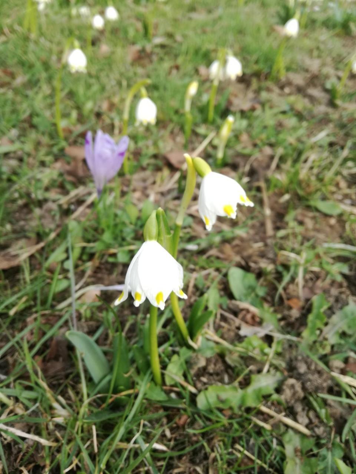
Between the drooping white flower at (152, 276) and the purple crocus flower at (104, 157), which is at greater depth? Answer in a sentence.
The purple crocus flower is the more distant one.
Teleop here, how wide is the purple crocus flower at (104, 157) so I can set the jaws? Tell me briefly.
Just about 2.1 centimeters.
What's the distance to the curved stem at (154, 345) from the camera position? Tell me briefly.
Maybe 21.9 centimeters.
